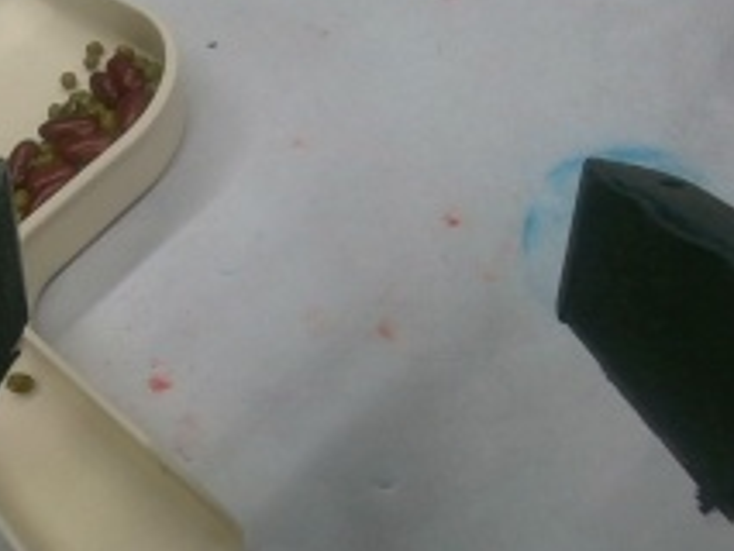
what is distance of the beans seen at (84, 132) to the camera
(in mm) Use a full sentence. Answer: From the viewpoint of this photo, the beans seen at (84, 132) is 173 mm away.
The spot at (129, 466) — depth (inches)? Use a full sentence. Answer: The spot at (129, 466) appears at a camera distance of 5.4 in.
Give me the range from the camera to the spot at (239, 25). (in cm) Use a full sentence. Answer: The distance from the camera to the spot at (239, 25) is 19.9 cm.
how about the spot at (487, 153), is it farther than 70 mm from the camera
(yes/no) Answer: yes
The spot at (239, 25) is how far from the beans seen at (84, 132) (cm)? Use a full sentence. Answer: The Euclidean distance from the beans seen at (84, 132) to the spot at (239, 25) measures 5.4 cm.
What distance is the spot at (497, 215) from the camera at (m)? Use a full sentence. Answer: In camera coordinates, the spot at (497, 215) has a depth of 0.162 m.
